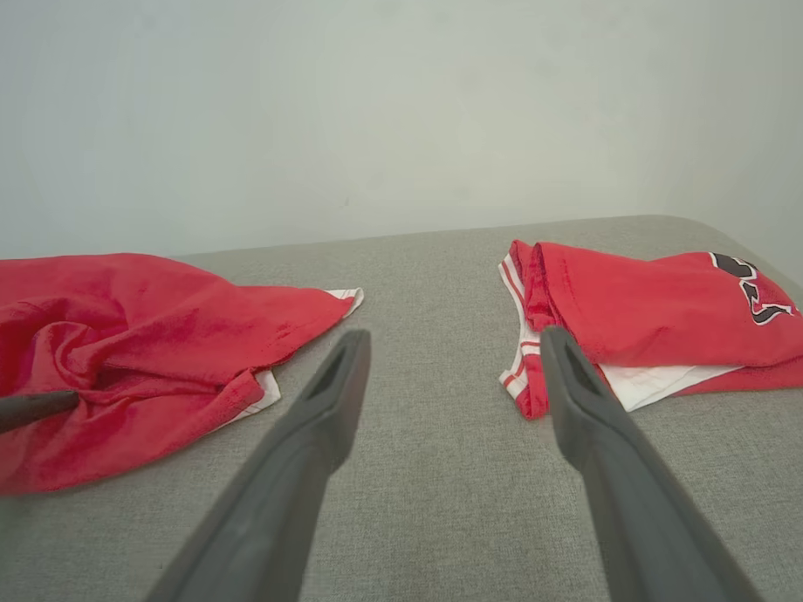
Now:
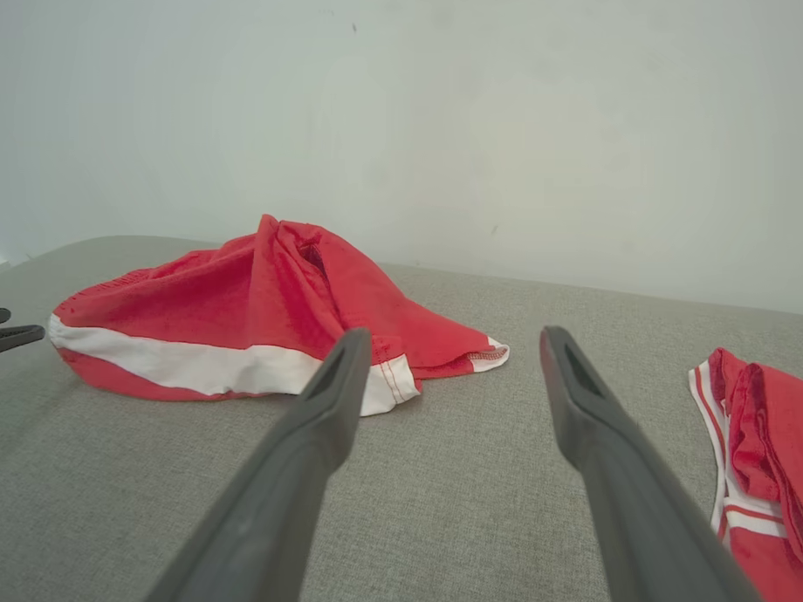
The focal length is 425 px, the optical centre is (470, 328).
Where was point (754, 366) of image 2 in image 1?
[537, 245]
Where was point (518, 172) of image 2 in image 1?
[346, 141]
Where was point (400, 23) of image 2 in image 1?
[193, 14]
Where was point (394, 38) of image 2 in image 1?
[191, 30]
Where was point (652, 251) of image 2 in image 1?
[483, 193]
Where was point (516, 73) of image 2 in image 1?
[318, 48]
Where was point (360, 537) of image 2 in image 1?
[225, 447]
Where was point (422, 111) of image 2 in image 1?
[238, 97]
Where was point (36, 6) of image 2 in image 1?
out of view
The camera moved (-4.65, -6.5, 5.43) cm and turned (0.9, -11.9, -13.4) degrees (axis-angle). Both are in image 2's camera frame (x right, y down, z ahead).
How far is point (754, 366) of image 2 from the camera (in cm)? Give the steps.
Match in image 1: (537, 245)
Lens distortion: small
With the camera's turn undone = (537, 245) rotated by (-0.9, 11.9, 13.4) degrees = (649, 277)
Shift in x = 649 - 754 = -105 px
Pixels from centre = 649 - 470 = 179 px
Depth = (focal length * move right - pixels from centre * move ahead) / shift = (425 * (-4.65) - 179 * 5.43) / (-105) = (-1976.25 - 971.97) / (-105) = -2948.22 / (-105) = 28.1 cm
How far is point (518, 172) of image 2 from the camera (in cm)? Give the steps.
Match in image 1: (346, 141)
Lens distortion: small
With the camera's turn undone = (346, 141) rotated by (-0.9, 11.9, 13.4) degrees = (481, 141)
Shift in x = 481 - 518 = -37 px
Pixels from centre = 481 - 470 = 11 px
Depth = (focal length * move right - pixels from centre * move ahead) / shift = (425 * (-4.65) - 11 * 5.43) / (-37) = (-1976.25 - 59.73) / (-37) = -2035.98 / (-37) = 55.0 cm
